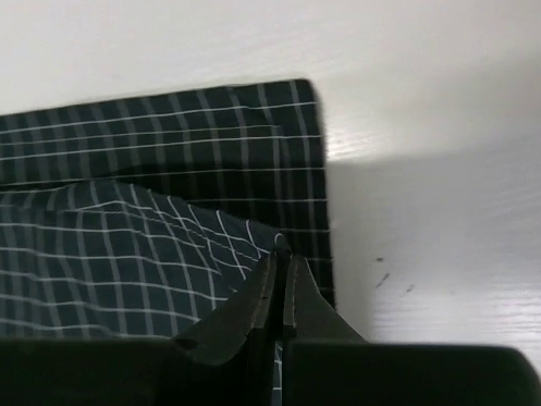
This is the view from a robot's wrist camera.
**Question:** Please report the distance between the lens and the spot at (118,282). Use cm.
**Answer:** 26.3 cm.

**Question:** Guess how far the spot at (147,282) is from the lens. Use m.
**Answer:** 0.257 m.

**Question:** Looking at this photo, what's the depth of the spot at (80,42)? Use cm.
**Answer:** 24.0 cm.

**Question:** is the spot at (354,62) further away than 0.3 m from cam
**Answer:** No.

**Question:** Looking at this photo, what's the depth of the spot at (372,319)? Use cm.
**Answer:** 22.5 cm.

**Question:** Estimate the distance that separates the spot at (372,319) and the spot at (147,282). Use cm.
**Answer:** 13.2 cm.

